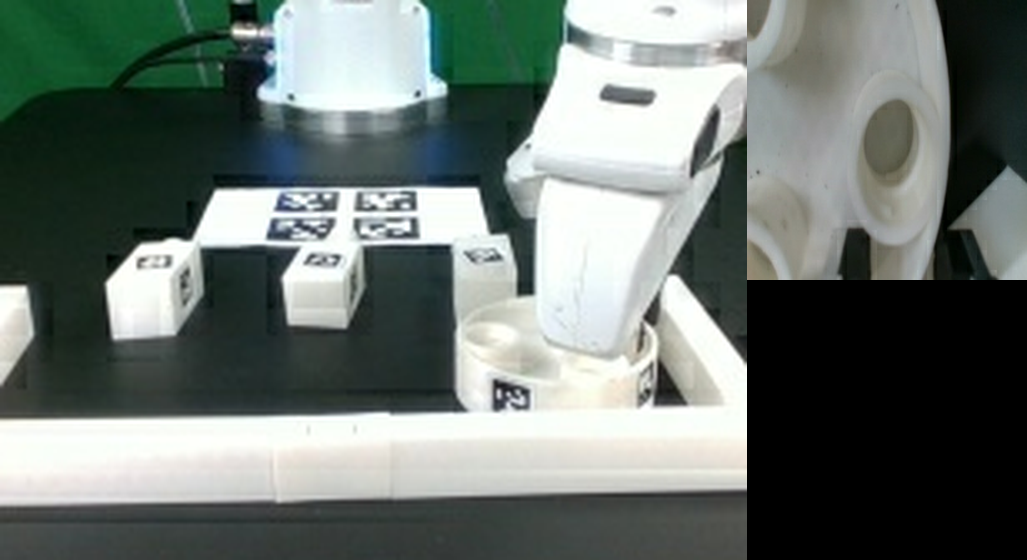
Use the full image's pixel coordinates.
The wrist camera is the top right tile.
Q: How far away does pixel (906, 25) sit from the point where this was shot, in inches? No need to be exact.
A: 3 in.
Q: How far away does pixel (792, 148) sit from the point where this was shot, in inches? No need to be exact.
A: 3 in.
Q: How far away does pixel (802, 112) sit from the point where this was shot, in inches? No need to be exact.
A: 3 in.
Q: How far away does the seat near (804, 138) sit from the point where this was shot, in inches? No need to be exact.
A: 3 in.
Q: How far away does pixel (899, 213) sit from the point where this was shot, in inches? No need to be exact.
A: 3 in.
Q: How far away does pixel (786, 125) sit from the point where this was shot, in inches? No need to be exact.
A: 3 in.
